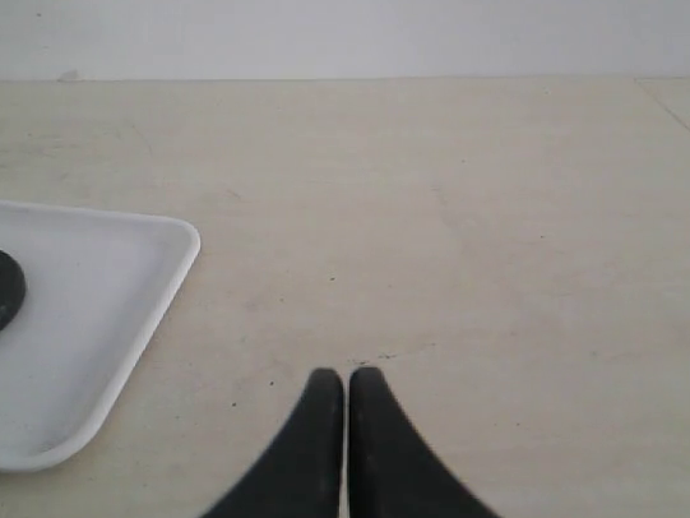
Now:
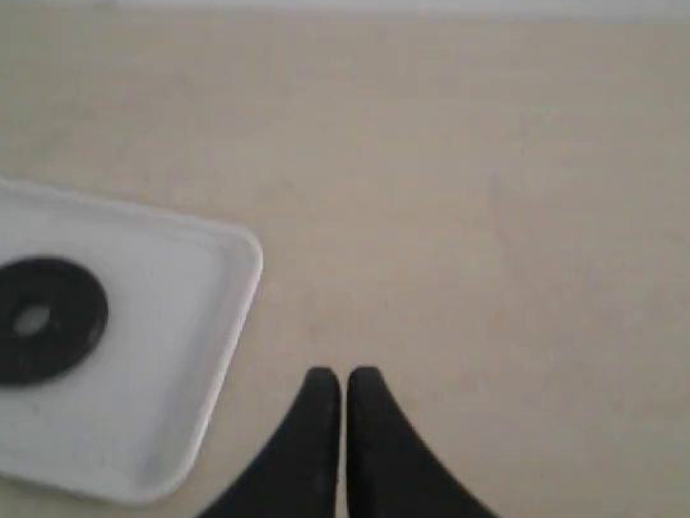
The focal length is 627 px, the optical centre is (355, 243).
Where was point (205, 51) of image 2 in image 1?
[162, 114]
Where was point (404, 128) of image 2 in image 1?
[352, 156]
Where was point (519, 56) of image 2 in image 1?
[459, 109]
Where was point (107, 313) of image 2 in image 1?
[24, 294]
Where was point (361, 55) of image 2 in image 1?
[311, 112]
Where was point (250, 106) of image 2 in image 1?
[201, 146]
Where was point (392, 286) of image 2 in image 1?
[340, 266]
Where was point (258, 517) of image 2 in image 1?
on the gripper
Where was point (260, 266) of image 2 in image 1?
[198, 250]
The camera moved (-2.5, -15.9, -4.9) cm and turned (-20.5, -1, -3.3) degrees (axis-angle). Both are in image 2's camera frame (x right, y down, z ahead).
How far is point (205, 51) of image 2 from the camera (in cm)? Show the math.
Match in image 1: (162, 114)
Lens distortion: small
Without the rotation = (162, 114) rotated by (20.5, 1, 3.3) degrees = (160, -162)
Parallax in y = -162 - 51 = -213 px
Pixels from centre = -162 - 243 = -405 px
Depth = (focal length * move down - pixels from centre * move ahead) / parallax = (627 * (-15.9) - (-405) * (-4.9)) / (-213) = (-9969.3 - 1984.5) / (-213) = -11953.8 / (-213) = 56.1 cm
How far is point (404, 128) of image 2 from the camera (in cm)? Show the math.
Match in image 1: (352, 156)
Lens distortion: small
Without the rotation = (352, 156) rotated by (20.5, 1, 3.3) degrees = (376, -96)
Parallax in y = -96 - 128 = -224 px
Pixels from centre = -96 - 243 = -339 px
Depth = (focal length * move down - pixels from centre * move ahead) / parallax = (627 * (-15.9) - (-339) * (-4.9)) / (-224) = (-9969.3 - 1661.1) / (-224) = -11630.4 / (-224) = 51.9 cm
